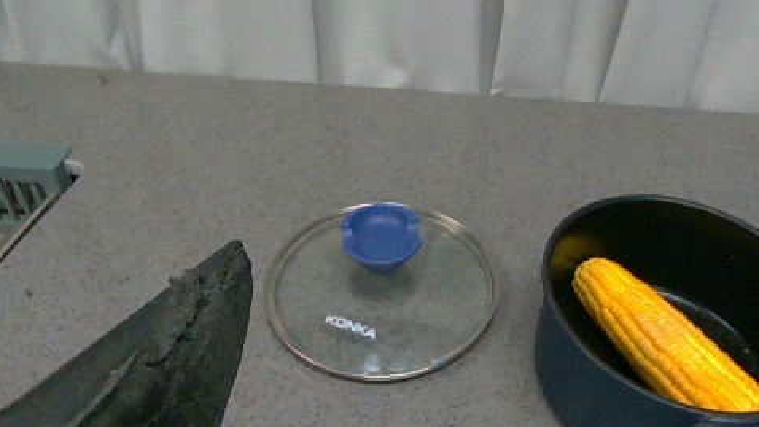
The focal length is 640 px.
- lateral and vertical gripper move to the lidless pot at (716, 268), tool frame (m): right by 0.18 / down by 0.23
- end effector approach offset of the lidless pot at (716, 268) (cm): 26
